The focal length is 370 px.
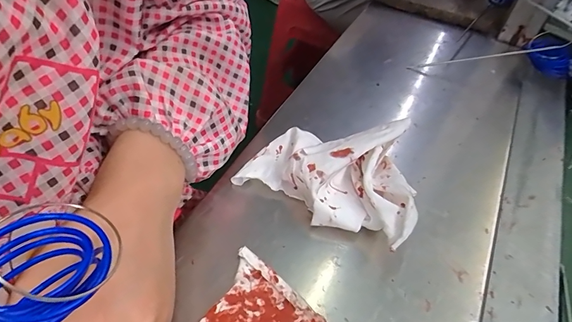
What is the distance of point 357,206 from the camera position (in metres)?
0.278

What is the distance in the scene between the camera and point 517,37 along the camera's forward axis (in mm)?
509

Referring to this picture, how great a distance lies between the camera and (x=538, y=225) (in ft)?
0.999

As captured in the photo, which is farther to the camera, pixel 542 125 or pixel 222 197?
pixel 542 125

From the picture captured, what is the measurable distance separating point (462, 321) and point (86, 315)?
226 millimetres

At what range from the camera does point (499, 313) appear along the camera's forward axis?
0.254 meters

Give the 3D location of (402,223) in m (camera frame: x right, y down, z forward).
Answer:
(0.082, 0.044, 0.255)

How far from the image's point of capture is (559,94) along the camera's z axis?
1.394 ft

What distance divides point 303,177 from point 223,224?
0.329 ft

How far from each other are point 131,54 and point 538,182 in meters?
0.360

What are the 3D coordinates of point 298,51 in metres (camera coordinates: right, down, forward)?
(0.038, -0.322, 1.078)

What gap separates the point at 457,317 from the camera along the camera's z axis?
246mm

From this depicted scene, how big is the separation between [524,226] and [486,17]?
351 mm

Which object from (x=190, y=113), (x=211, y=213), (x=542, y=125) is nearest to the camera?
(x=190, y=113)

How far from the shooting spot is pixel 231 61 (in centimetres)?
30.9

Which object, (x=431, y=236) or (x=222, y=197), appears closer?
(x=431, y=236)

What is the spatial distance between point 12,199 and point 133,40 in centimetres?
11.8

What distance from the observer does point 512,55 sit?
0.445 m

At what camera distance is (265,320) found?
9.32 inches

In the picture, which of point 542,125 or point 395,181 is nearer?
point 395,181

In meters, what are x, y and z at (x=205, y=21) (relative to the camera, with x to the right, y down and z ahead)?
(-0.068, -0.118, 0.310)

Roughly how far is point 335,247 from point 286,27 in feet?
3.046

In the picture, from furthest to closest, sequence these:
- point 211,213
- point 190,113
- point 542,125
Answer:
point 542,125, point 211,213, point 190,113
